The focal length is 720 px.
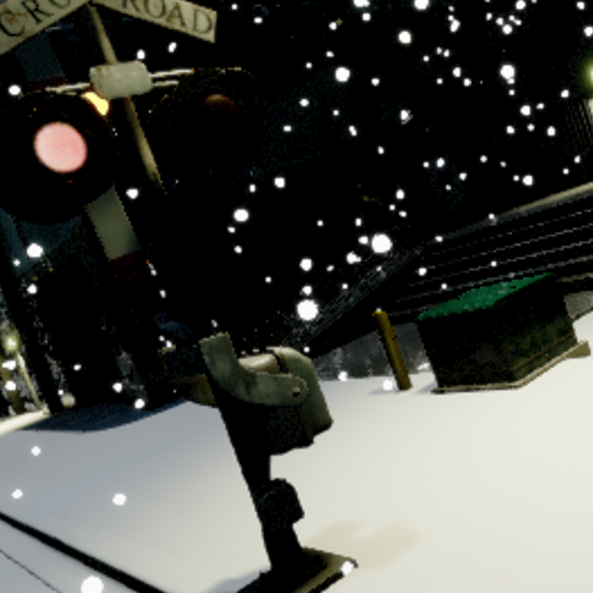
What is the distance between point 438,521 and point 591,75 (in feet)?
63.1

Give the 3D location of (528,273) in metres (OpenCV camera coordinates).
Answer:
(4.81, -0.46, 14.54)

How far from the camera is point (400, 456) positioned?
24.4 ft

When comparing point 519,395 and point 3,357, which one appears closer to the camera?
point 519,395

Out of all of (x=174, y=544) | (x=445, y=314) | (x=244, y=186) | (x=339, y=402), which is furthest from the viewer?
(x=244, y=186)

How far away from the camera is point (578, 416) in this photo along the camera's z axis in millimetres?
6624

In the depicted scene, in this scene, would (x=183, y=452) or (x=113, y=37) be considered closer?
(x=183, y=452)

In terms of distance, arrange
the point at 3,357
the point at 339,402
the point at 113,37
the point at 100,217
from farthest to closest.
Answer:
the point at 3,357 > the point at 113,37 > the point at 339,402 > the point at 100,217

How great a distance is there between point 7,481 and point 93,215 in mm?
12011

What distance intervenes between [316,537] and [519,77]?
20.5 metres

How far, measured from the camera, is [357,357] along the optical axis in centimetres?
1496

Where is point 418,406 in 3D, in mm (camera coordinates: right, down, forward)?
(1572, 1409, 9112)

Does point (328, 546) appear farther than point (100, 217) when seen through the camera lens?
Yes

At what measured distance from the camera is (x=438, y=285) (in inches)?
688

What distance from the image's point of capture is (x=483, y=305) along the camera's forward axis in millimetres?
8406

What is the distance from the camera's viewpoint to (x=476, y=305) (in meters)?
8.53

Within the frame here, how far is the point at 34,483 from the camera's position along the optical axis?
542 inches

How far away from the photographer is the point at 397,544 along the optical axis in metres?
5.40

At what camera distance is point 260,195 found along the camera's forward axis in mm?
20972

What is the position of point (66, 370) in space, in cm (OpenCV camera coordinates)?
(-763, 250, 2483)

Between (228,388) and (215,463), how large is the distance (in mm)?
5500

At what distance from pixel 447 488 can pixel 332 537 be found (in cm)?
106

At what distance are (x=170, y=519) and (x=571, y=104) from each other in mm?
18845
